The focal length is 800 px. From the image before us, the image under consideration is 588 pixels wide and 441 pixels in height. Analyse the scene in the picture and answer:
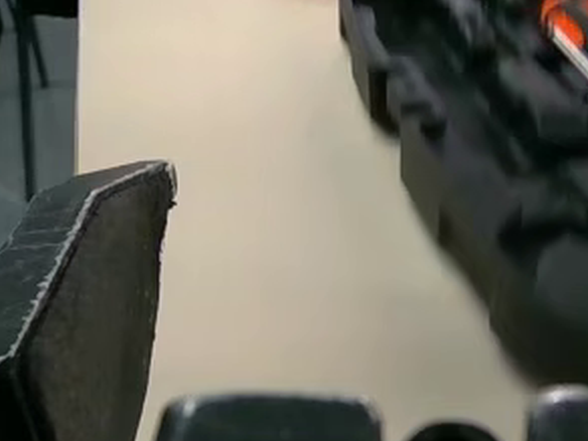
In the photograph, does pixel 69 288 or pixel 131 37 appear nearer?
pixel 69 288

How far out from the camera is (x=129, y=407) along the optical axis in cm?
8.4

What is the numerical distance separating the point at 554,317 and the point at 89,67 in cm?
23.1

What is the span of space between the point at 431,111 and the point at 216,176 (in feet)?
0.261

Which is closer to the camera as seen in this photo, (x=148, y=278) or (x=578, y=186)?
(x=148, y=278)

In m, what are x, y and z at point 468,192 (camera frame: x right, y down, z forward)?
(0.054, -0.009, 0.244)

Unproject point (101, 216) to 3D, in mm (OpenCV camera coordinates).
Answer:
(-18, -1, 79)

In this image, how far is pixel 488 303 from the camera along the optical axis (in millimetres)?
227

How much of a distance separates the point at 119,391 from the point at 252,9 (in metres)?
0.348

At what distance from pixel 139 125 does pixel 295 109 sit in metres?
0.062

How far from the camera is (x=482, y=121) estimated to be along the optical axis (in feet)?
0.972

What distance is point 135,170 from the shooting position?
9.2 cm

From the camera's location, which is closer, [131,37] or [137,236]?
[137,236]

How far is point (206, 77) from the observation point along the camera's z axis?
0.345 meters

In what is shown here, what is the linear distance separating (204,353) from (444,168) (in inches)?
3.69

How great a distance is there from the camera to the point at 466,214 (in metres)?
0.239

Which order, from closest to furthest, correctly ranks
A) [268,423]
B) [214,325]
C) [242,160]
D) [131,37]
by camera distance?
1. [268,423]
2. [214,325]
3. [242,160]
4. [131,37]

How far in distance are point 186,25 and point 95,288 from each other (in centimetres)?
33.1

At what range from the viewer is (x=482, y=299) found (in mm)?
235

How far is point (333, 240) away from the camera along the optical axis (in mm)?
260

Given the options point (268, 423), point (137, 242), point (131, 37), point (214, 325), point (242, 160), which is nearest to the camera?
point (268, 423)

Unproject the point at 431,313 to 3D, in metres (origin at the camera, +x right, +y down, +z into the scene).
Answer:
(0.041, 0.027, 0.234)

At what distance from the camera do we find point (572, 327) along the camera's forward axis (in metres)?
0.201
